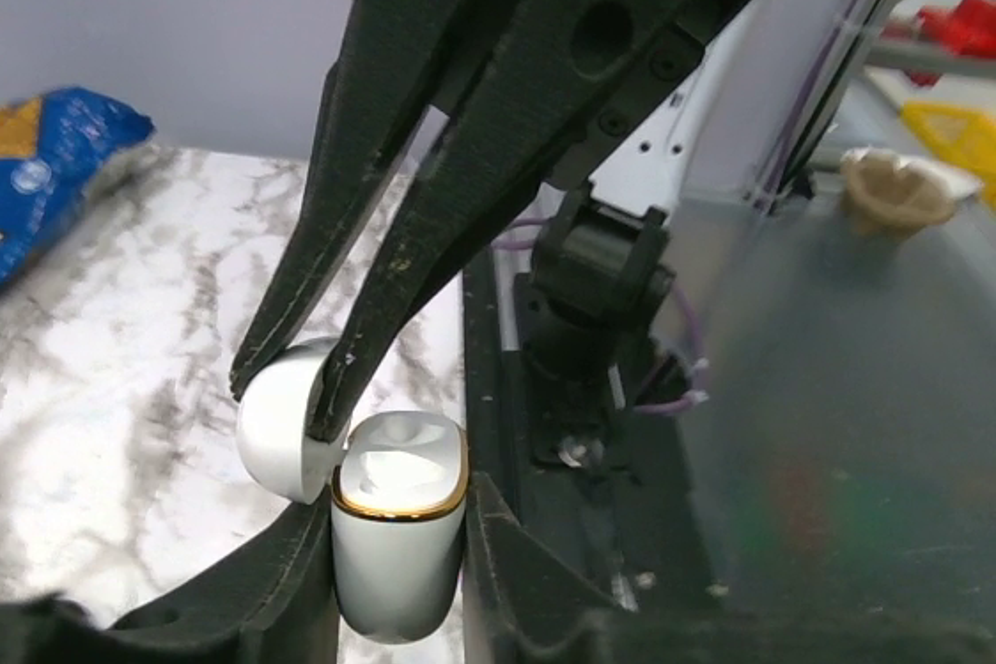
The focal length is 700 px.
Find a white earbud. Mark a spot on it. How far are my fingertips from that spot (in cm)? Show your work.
Where the fingertips would meet: at (403, 491), depth ≈ 14.9 cm
White earbud: at (399, 484), depth ≈ 11.0 cm
Forward = object depth − fingertip depth = 11.0 − 14.9 = -3.9 cm
Right of the fingertips ≈ 0.1 cm
Down from the fingertips ≈ -0.6 cm
Total distance = √(forward² + right² + down²) = √((-3.9)² + 0.1² + (-0.6)²) = 3.9 cm
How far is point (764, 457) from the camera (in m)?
0.510
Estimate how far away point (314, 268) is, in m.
0.113
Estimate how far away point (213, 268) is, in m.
0.564
